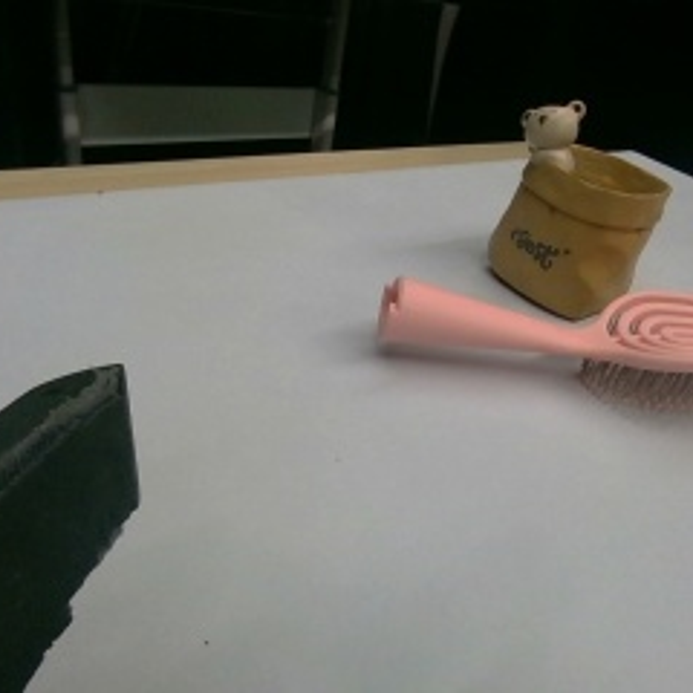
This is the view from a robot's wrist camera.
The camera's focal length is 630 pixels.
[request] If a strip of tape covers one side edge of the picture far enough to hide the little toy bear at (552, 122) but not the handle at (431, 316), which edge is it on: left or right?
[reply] right
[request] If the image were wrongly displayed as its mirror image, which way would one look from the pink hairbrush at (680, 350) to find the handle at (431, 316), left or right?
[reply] right
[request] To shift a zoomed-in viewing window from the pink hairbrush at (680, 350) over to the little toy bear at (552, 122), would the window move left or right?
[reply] left
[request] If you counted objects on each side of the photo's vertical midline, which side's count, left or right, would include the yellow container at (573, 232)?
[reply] right
